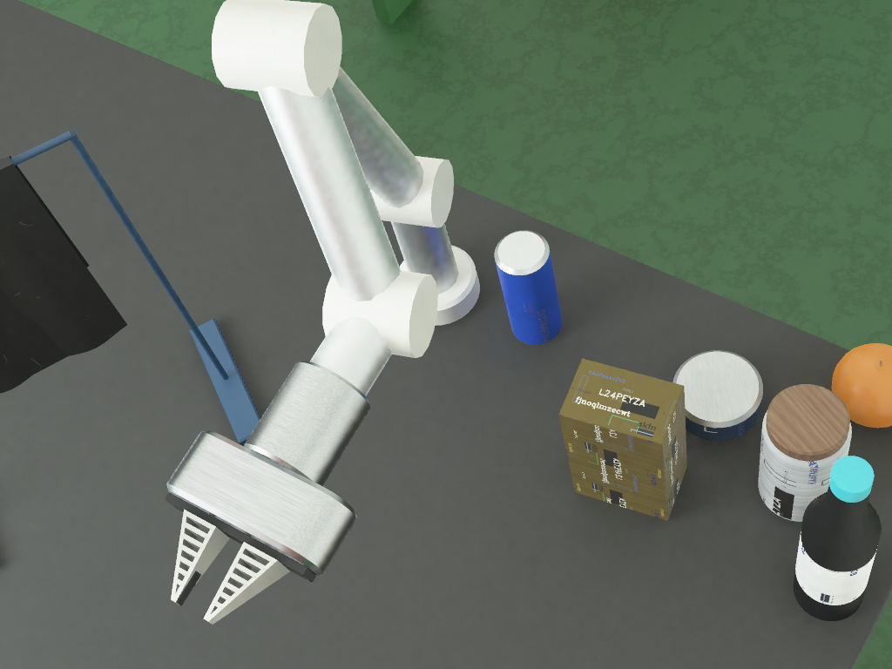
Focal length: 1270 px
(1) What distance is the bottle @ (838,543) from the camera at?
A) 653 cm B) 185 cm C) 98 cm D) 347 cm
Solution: C) 98 cm
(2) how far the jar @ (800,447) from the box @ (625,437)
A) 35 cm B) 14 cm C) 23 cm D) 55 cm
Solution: B) 14 cm
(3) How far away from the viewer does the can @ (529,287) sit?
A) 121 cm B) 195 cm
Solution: A) 121 cm
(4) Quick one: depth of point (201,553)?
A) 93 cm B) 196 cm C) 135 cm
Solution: A) 93 cm
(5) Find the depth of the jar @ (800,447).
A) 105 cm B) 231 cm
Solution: A) 105 cm
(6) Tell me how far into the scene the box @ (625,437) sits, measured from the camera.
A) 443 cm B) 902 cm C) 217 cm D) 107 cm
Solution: D) 107 cm
